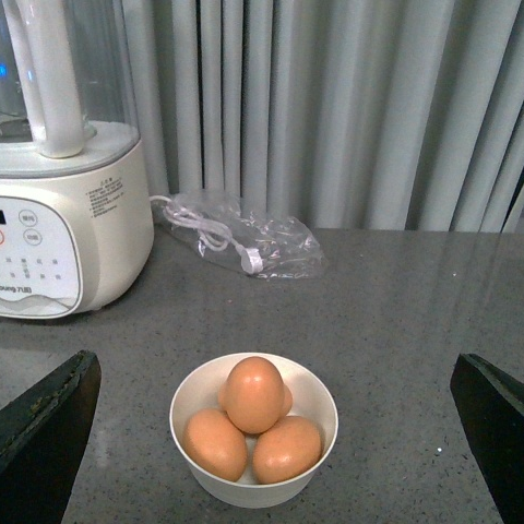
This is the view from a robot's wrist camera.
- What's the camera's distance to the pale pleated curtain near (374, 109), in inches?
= 24.1
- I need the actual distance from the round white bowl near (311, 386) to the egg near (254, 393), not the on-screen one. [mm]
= 65
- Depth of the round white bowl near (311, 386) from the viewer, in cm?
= 33.6
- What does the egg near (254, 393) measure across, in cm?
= 4.8
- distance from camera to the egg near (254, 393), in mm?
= 292
